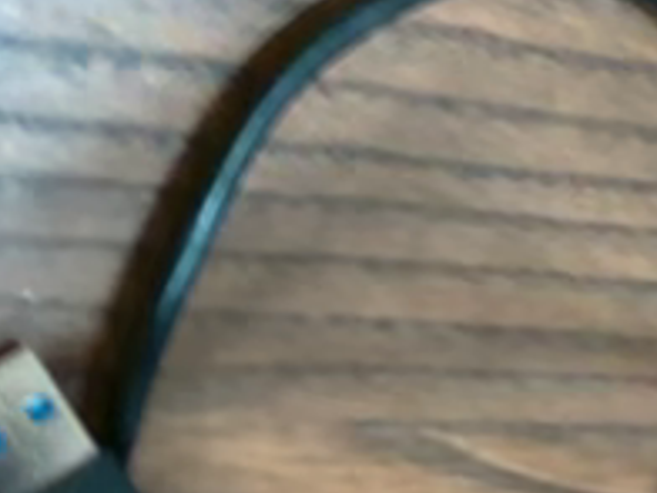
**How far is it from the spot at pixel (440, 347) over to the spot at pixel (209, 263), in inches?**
The distance is about 1.5 inches.

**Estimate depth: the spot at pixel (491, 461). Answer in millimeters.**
Around 157 millimeters.

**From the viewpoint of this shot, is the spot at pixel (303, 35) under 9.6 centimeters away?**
no

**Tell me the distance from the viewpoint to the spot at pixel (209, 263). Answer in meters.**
Maybe 0.121 meters.

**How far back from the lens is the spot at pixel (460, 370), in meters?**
0.149 meters from the camera.

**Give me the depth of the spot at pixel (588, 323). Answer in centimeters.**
The camera is 16.1 centimeters from the spot at pixel (588, 323).

